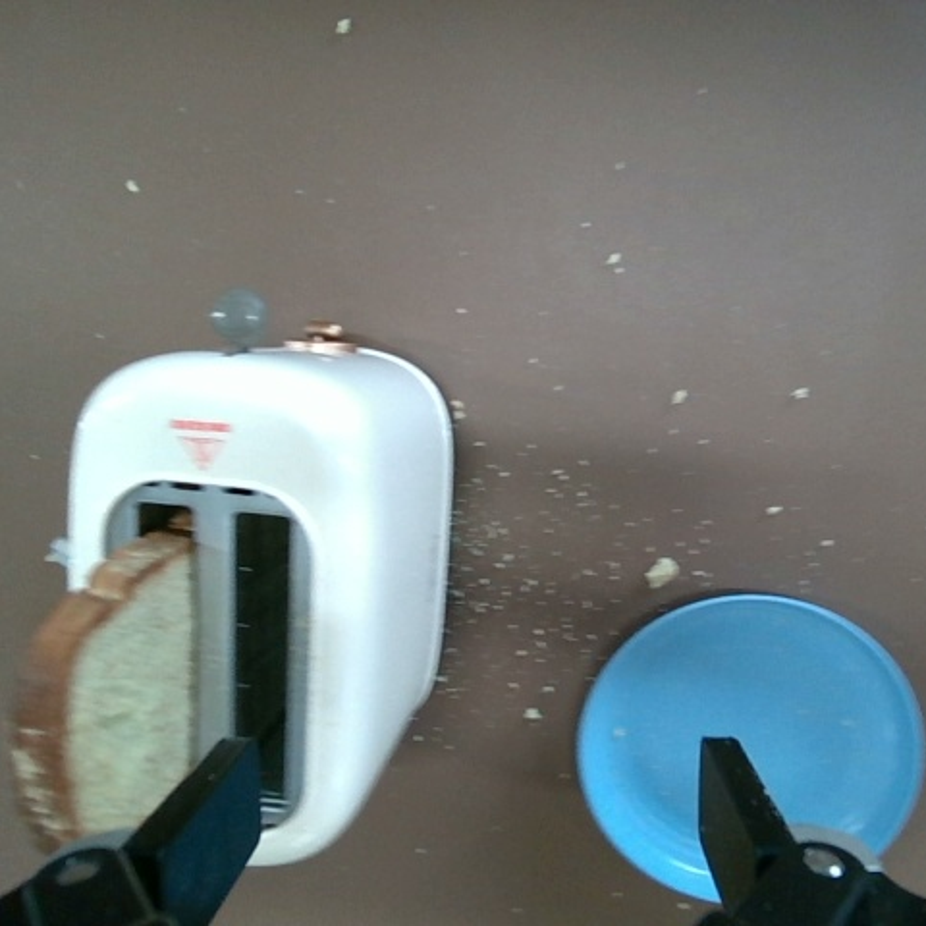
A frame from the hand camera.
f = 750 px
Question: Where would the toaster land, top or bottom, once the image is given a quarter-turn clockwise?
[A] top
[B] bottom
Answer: [A] top

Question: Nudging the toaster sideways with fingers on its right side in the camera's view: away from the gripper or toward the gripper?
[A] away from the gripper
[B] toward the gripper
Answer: [A] away from the gripper

